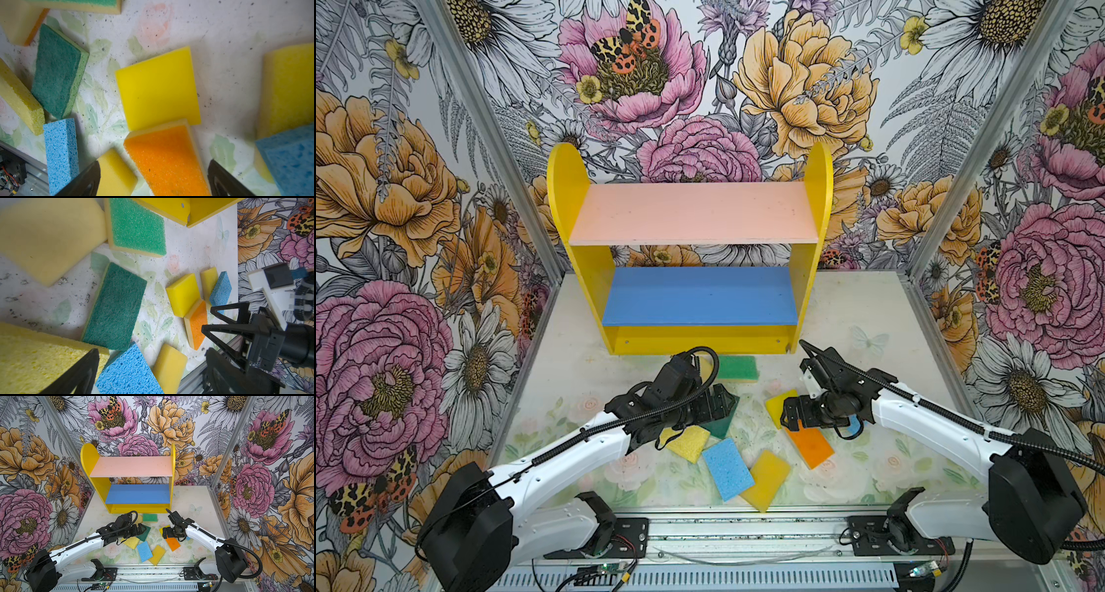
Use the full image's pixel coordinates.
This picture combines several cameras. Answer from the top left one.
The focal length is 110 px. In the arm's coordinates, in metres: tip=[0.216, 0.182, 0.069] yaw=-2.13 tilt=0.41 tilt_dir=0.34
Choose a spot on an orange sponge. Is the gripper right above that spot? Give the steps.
Orange sponge: pixel (166, 157)
Spot straight below the gripper: (157, 155)
Error right in the picture: about 0.008 m
Error up in the picture: about -0.002 m
Picture right, in the arm's axes = (cos(yaw), sin(yaw)) = (cos(-2.13), sin(-2.13)) = (-0.531, -0.848)
Picture up, in the arm's axes = (-sin(yaw), cos(yaw)) = (0.848, -0.531)
Move = error right * picture right + error up * picture up = 0.008 * (-0.531, -0.848) + (-0.002) * (0.848, -0.531) = (-0.006, -0.006) m
New position = tip + move = (0.216, 0.182) + (-0.006, -0.006) = (0.210, 0.176) m
Length of the move = sqrt((-0.006)^2 + (-0.006)^2) = 0.008 m
Lined up (within 0.02 m)? 0.008 < 0.02, so yes
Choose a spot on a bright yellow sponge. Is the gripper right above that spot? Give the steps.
Bright yellow sponge: pixel (158, 88)
Spot straight below the gripper: (157, 155)
Error right in the picture: about -0.005 m
Error up in the picture: about 0.059 m
Picture right, in the arm's axes = (cos(yaw), sin(yaw)) = (cos(-2.13), sin(-2.13)) = (-0.531, -0.848)
Picture up, in the arm's axes = (-sin(yaw), cos(yaw)) = (0.848, -0.531)
Move = error right * picture right + error up * picture up = -0.005 * (-0.531, -0.848) + 0.059 * (0.848, -0.531) = (0.053, -0.027) m
New position = tip + move = (0.216, 0.182) + (0.053, -0.027) = (0.269, 0.155) m
Length of the move = sqrt(0.053^2 + (-0.027)^2) = 0.059 m
Lined up (within 0.02 m)? 0.059 >= 0.02, so no
